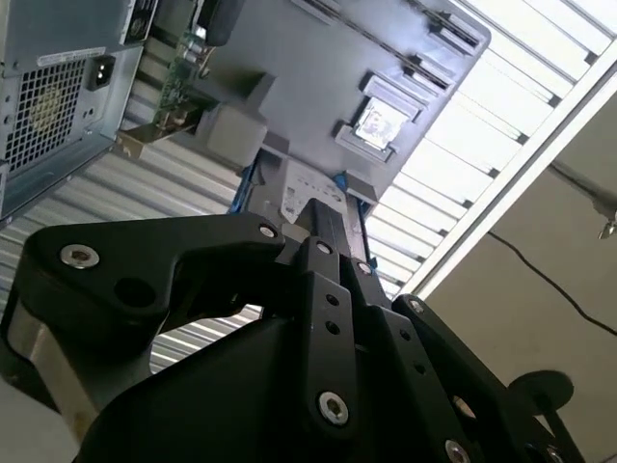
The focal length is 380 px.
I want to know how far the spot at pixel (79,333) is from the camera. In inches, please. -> Maybe 2.6 inches.
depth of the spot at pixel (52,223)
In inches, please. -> Around 16.2 inches.
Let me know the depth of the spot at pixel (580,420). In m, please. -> 1.924 meters or so.
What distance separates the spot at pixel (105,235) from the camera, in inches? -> 3.1 inches or so.
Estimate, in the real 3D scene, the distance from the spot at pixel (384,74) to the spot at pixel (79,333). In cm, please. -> My estimate is 31.4 centimeters.
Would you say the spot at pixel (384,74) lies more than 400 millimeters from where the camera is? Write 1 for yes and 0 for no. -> 0
